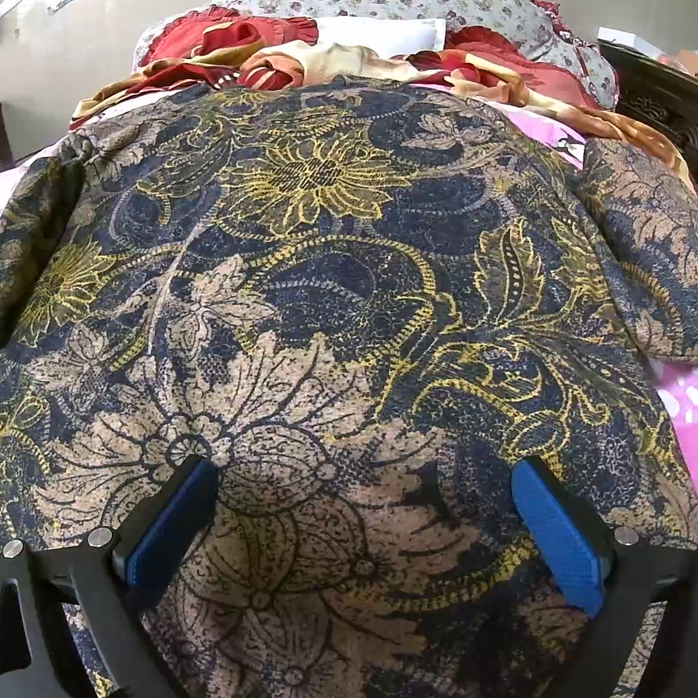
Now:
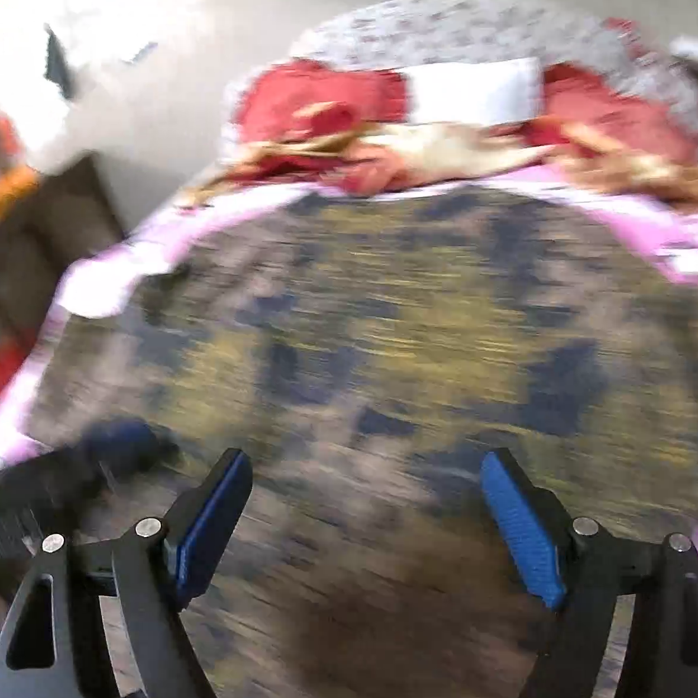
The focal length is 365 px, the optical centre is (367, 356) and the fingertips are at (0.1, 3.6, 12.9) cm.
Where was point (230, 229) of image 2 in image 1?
[113, 120]
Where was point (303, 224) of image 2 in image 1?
[184, 105]
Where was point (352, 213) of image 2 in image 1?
[235, 94]
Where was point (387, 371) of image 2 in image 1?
[247, 198]
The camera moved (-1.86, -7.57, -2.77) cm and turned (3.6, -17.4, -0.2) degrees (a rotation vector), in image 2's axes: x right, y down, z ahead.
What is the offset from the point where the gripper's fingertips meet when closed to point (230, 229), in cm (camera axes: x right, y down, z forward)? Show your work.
Same point in image 1: (113, 120)
Lens distortion: too large to triangulate
Depth: about 30.8 cm
Right of the camera: about -12.7 cm
Down from the camera: about -11.8 cm
Offset = (right, down, depth) - fingertips = (-12.7, -11.8, 30.8) - (0.1, 3.6, 12.9) = (-12.8, -15.4, 17.9) cm
Between the fingers? no
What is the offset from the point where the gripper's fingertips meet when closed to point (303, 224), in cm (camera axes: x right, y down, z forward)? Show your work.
Same point in image 1: (184, 105)
Lens distortion: too large to triangulate
Depth: about 28.5 cm
Right of the camera: about -5.3 cm
Down from the camera: about -10.9 cm
Offset = (right, down, depth) - fingertips = (-5.3, -10.9, 28.5) - (0.1, 3.6, 12.9) = (-5.4, -14.5, 15.6) cm
Between the fingers? no
